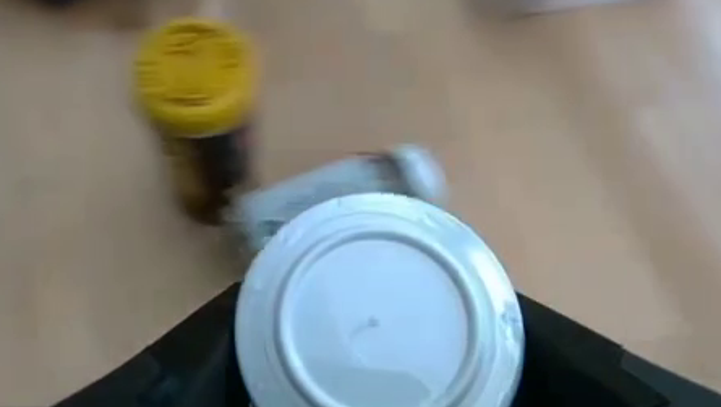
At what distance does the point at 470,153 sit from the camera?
1.107ft

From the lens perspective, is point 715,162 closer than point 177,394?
No

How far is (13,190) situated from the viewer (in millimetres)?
282

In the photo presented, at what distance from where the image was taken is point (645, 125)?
367mm

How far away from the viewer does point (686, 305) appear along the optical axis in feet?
1.039

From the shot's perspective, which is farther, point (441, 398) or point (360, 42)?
point (360, 42)

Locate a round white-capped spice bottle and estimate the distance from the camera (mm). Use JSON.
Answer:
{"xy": [376, 329], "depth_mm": 83}

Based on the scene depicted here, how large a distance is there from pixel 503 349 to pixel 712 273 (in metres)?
0.308

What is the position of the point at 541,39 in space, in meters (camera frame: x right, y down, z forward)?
(0.128, -0.117, 0.385)

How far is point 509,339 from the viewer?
82 mm

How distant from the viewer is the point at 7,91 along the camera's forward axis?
1.005 ft

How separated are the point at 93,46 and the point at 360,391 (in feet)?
1.087

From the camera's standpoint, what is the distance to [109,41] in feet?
1.088

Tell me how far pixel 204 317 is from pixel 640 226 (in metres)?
0.318

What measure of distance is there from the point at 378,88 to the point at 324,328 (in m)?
0.282

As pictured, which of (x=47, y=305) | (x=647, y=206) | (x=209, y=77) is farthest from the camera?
(x=647, y=206)

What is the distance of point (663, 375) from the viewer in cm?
6.8

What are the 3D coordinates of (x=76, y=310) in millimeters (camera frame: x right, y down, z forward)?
(-151, 57, 263)
